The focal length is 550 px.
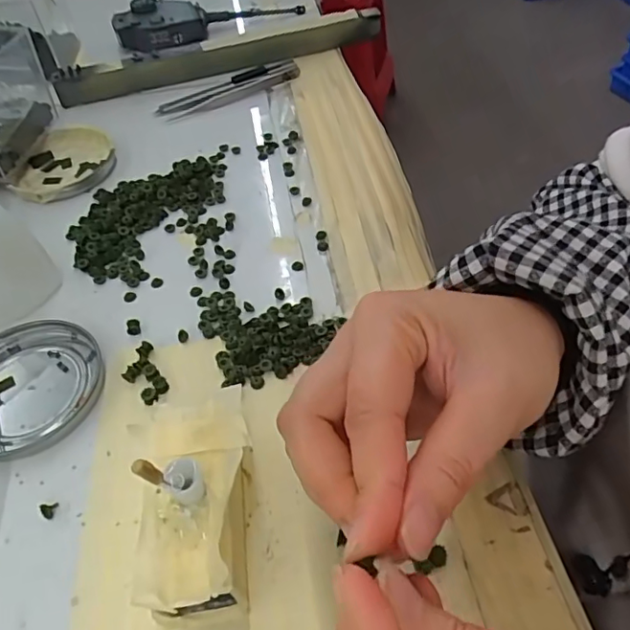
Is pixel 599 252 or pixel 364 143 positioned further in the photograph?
pixel 364 143

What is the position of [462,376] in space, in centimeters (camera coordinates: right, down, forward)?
(5.0, 2.1, 18.4)

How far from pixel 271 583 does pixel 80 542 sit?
8.7 cm

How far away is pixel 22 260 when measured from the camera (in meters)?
0.320

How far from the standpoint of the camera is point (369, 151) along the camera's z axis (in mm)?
410

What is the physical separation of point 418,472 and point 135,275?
0.240 meters

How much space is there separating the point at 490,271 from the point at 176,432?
15.0 cm

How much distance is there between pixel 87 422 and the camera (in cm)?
28.1

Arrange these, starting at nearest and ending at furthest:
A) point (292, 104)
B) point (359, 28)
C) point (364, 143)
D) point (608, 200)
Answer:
1. point (608, 200)
2. point (364, 143)
3. point (292, 104)
4. point (359, 28)

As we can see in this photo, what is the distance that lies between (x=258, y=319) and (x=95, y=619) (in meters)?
0.158

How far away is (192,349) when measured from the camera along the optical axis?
0.308 metres

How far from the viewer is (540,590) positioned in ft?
0.716

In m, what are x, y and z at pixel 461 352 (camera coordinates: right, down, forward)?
(0.050, 0.013, 0.187)

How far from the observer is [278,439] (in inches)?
10.62

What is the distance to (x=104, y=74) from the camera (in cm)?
47.1

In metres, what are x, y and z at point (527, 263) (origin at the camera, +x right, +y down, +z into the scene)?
(0.083, -0.020, 0.210)

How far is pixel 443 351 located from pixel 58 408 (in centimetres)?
20.5

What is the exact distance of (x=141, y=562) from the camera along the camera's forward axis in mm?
207

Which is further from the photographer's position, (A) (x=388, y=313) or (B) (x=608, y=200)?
(B) (x=608, y=200)

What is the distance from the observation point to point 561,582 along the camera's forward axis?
220 mm

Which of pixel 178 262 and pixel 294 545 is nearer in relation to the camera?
pixel 294 545

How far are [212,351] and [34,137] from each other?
0.903 ft

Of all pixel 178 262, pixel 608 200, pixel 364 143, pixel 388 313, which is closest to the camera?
pixel 388 313
